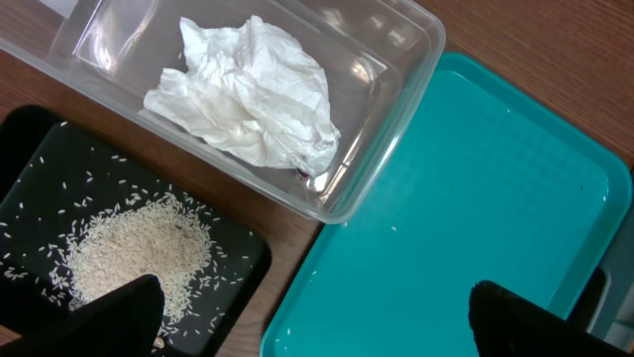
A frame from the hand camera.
<question>depth of the point at column 225, row 35
(in millimetres)</question>
<answer>311 millimeters</answer>
<question>I need to know if the point at column 604, row 24 is closer than 200 millimeters to the camera. Write 1 for yes and 0 for no.</question>
<answer>0</answer>
<question>Camera-to-point at column 298, row 241 range (millimetres)?</question>
<answer>353 millimeters</answer>
<question>the point at column 195, row 178 further than 700 millimeters from cam
Write 1 for yes and 0 for no.</question>
<answer>0</answer>
<question>From where this photo was taken, how far away is the point at column 282, row 229 (millimetres)?</question>
<answer>351 millimeters</answer>
<question>Judging by depth only, is the point at column 132, row 200 nearer to the viewer than the point at column 573, row 250? Write 1 for yes and 0 for no.</question>
<answer>1</answer>
<question>Estimate, in the real 3D scene, the distance from the point at column 573, row 250 to the point at column 195, row 178. (in millimetres)</question>
<answer>450 millimeters</answer>
